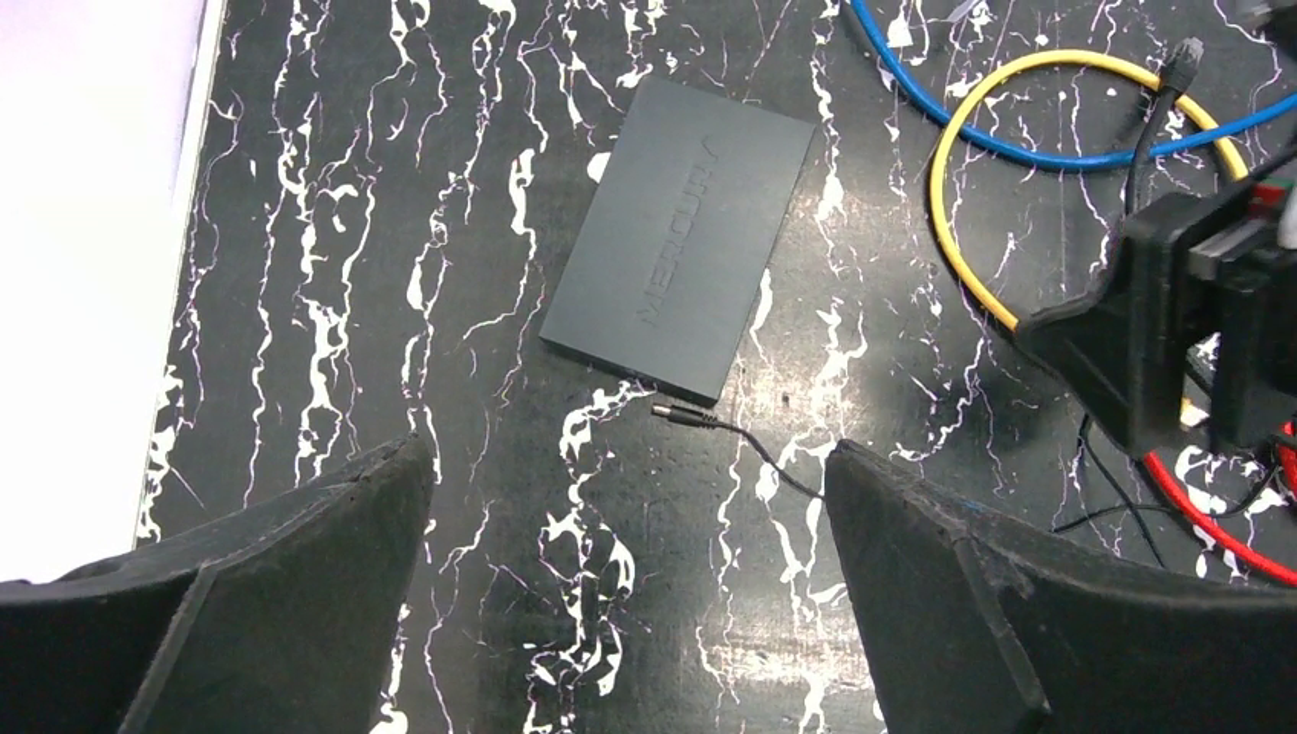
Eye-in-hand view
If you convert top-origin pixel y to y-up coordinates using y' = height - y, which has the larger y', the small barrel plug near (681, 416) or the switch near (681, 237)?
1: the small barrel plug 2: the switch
2: the switch

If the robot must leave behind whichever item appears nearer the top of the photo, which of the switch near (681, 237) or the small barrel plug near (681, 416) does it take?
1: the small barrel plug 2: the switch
1: the small barrel plug

